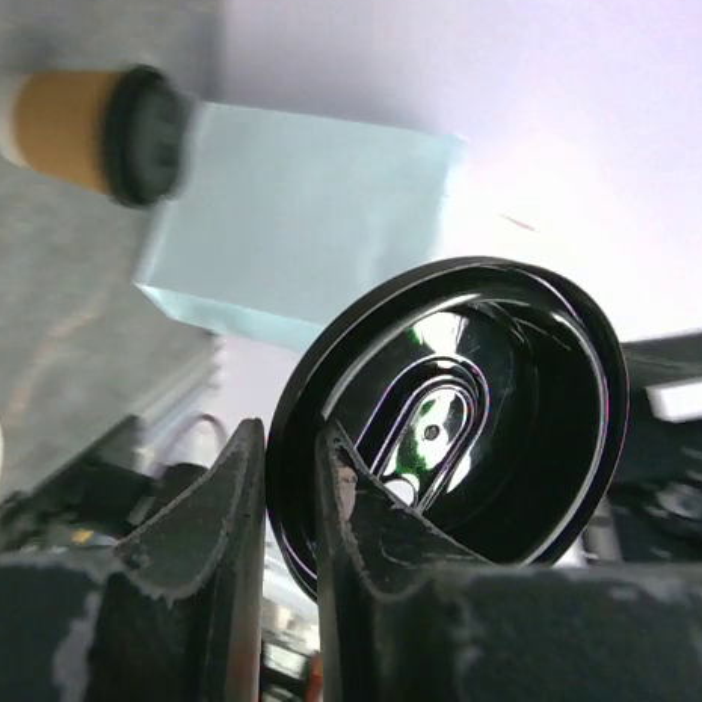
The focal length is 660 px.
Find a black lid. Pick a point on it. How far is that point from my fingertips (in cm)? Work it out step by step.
Where the fingertips would meet: at (288, 423), depth ≈ 14.9 cm
Black lid: at (147, 113), depth ≈ 39.0 cm
Ahead = object depth - fingertip depth = 39.0 - 14.9 = 24.1 cm
Right of the fingertips ≈ -8.8 cm
Down from the fingertips ≈ -15.5 cm
Distance = √(ahead² + right² + down²) = √(24.1² + (-8.8)² + (-15.5)²) = 30.0 cm
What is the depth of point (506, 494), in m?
0.177
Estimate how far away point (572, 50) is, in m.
0.629
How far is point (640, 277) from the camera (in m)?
0.681
